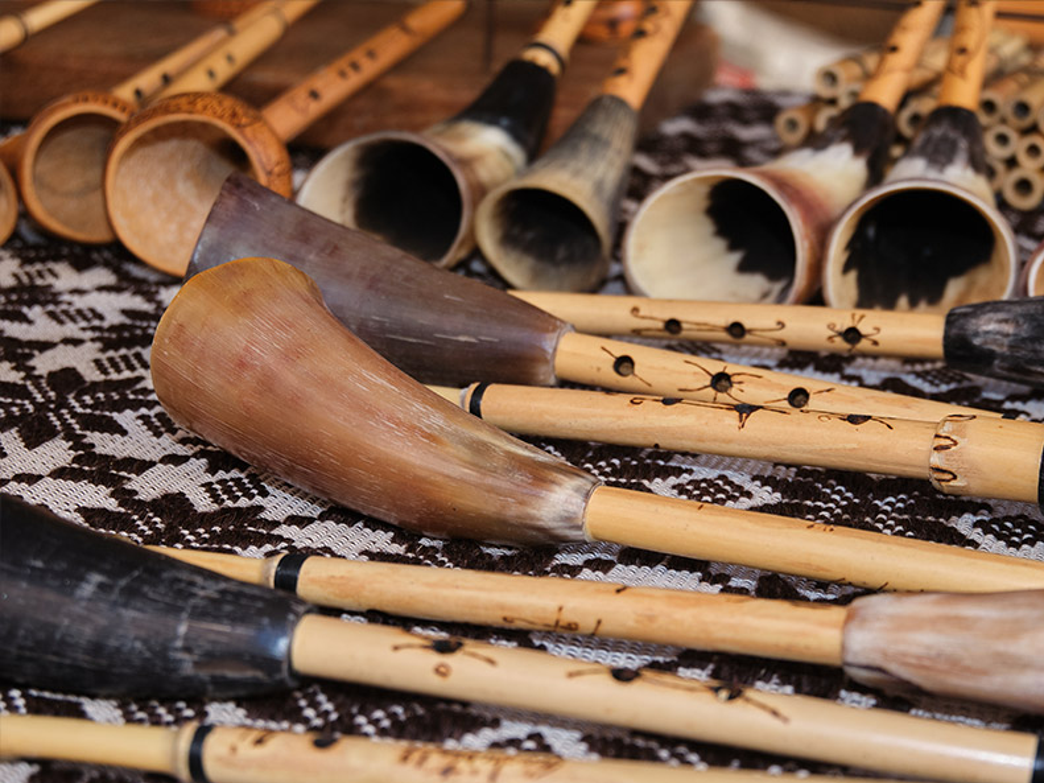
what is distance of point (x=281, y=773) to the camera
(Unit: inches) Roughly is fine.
Depth: 18 inches.

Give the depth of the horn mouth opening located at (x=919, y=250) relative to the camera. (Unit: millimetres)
677 millimetres, roughly.

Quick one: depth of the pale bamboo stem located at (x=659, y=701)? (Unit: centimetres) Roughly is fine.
About 46 centimetres from the camera.

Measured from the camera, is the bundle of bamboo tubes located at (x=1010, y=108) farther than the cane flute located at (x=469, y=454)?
Yes.

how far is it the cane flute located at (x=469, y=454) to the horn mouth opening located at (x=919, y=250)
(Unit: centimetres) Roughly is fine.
The distance is about 22 centimetres.

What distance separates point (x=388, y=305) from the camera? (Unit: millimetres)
Maybe 590 millimetres.

